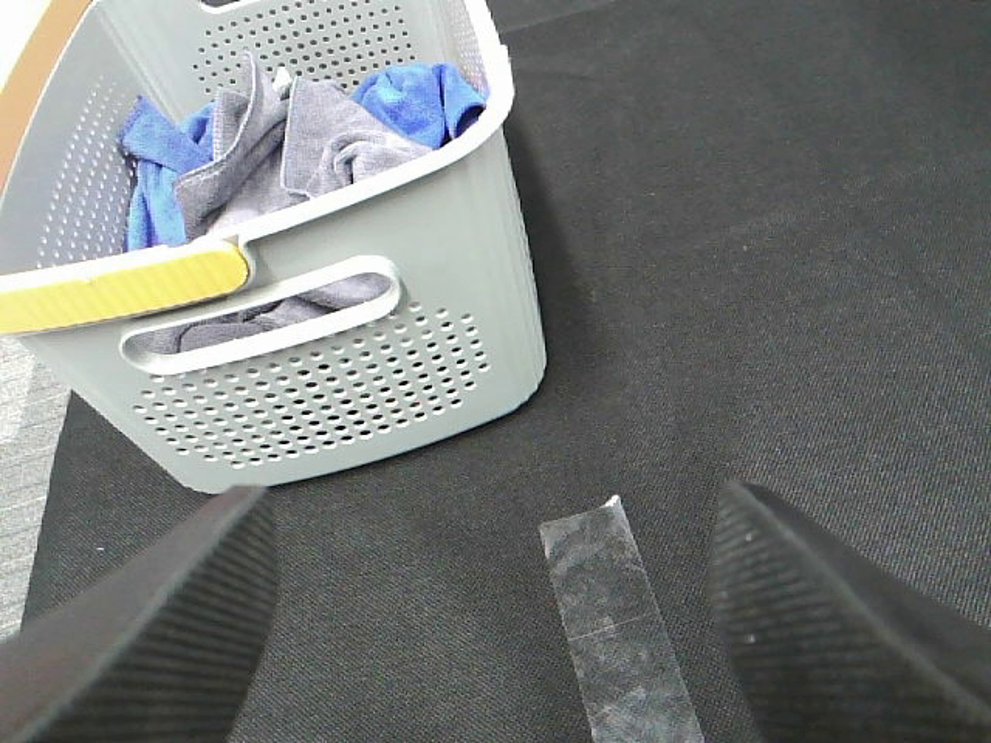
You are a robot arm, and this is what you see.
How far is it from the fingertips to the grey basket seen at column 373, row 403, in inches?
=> Approximately 10.8 in
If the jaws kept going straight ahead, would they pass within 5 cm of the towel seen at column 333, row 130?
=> No
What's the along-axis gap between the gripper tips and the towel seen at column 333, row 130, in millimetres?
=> Approximately 389 mm
